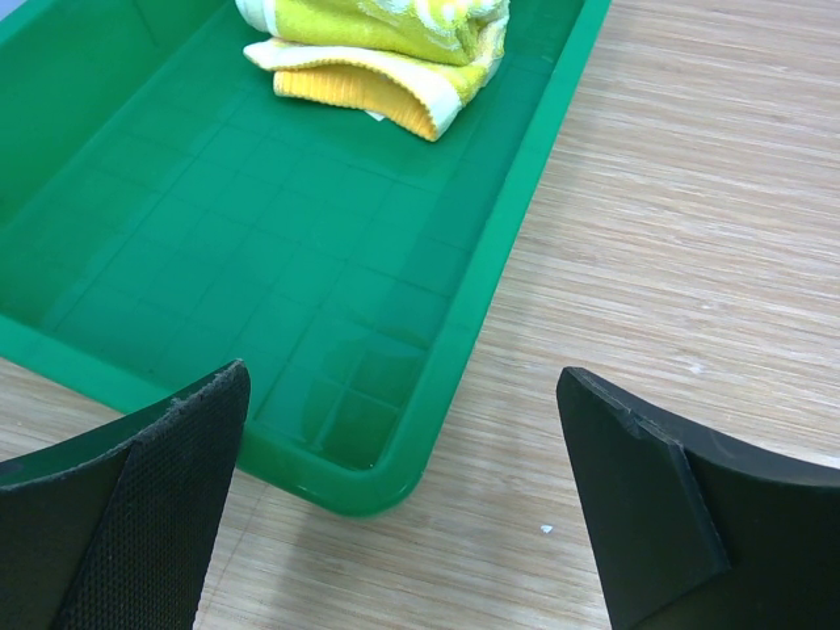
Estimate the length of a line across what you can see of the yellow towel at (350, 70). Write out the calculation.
True span ≈ 12.2 cm
Endpoints: (267, 70), (494, 70)
Apparent span = 494 - 267 = 227 px
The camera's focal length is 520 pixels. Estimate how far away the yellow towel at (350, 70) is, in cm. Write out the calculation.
Distance from the camera = focal length × true span / apparent span = 520 × 12.2 / 227 = 27.9 cm
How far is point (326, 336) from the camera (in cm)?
22.3
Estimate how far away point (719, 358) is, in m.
0.223
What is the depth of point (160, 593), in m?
0.097
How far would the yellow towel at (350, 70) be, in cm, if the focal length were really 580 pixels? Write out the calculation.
Distance from the camera = focal length × true span / apparent span = 580 × 12.2 / 227 = 31.2 cm
